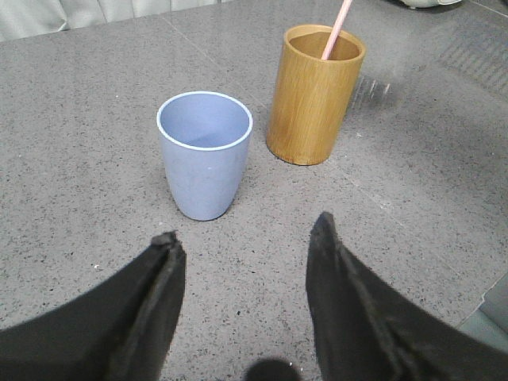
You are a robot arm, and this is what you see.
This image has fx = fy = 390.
[request] Where would the blue cup be in the camera's coordinate system (x right, y down, z forward)? Give x, y, z in centimetres.
[reply] [-4.7, -4.3, 36.5]
